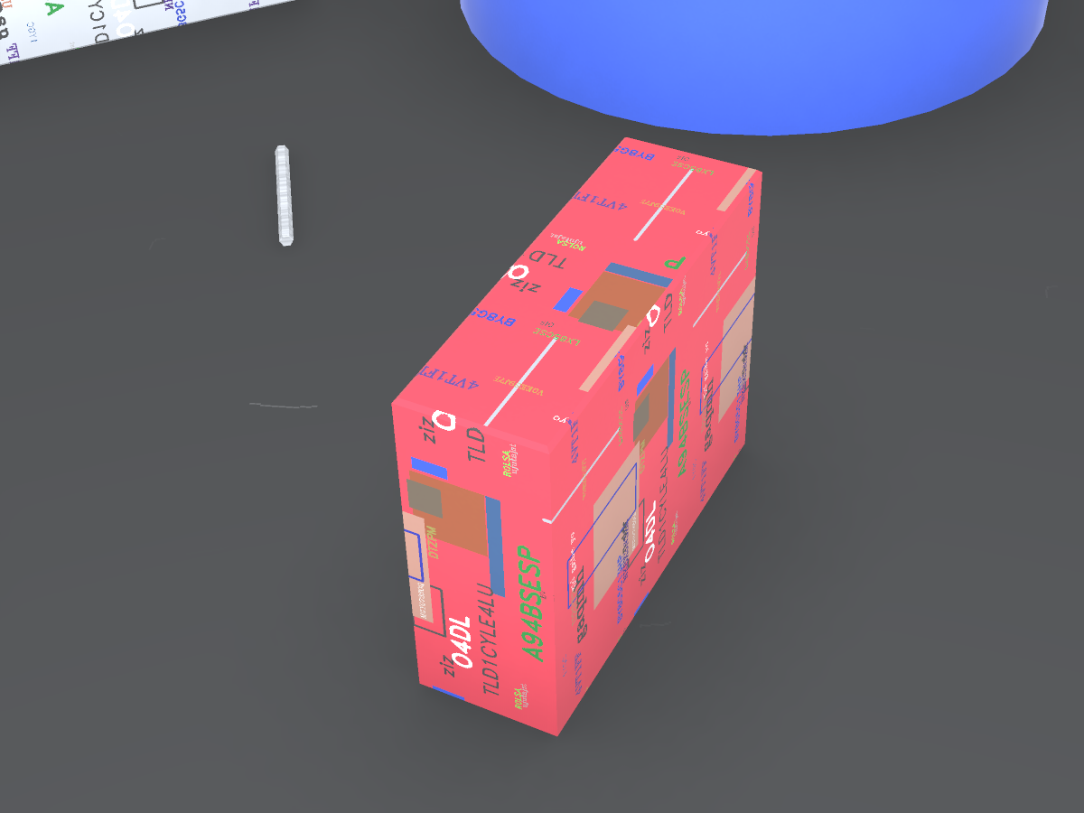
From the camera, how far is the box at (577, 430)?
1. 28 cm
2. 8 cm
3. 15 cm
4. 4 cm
1
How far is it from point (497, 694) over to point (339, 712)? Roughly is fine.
3 cm
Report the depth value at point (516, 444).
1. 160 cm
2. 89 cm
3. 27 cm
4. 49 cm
3
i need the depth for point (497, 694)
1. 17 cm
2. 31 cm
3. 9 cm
2
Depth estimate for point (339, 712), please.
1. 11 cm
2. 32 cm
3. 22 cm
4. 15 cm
2
